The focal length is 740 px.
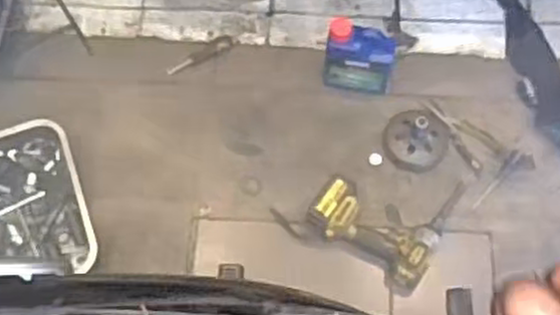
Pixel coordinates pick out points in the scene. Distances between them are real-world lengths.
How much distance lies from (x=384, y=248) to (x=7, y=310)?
0.946 metres

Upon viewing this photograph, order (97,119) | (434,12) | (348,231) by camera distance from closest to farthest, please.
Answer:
(348,231) → (97,119) → (434,12)

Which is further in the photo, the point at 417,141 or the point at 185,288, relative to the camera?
the point at 417,141

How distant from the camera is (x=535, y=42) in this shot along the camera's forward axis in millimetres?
1828

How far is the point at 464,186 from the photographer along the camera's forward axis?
162.5cm

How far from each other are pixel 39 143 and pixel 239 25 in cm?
56.3

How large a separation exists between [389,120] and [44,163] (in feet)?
2.523

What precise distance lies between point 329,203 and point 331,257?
0.432 ft

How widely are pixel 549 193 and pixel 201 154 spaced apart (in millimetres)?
770

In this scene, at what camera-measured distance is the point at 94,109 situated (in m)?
1.694

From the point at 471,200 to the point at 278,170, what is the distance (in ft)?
1.407

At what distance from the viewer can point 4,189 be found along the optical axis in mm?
1588

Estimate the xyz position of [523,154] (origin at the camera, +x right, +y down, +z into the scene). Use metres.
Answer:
(0.539, -0.005, 1.636)

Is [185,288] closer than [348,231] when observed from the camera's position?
Yes

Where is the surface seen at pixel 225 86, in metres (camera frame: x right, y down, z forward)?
(-0.130, -0.168, 1.771)

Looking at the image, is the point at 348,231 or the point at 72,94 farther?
the point at 72,94

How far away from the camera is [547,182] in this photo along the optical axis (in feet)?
5.331

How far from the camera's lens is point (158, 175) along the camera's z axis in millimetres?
1601

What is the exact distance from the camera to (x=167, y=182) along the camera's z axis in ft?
5.242

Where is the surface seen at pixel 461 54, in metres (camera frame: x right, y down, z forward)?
(0.447, -0.253, 1.830)

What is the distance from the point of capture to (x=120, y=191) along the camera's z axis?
1.587 meters

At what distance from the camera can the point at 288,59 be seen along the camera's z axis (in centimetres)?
176.7

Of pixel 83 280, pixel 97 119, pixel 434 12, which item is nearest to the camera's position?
pixel 83 280
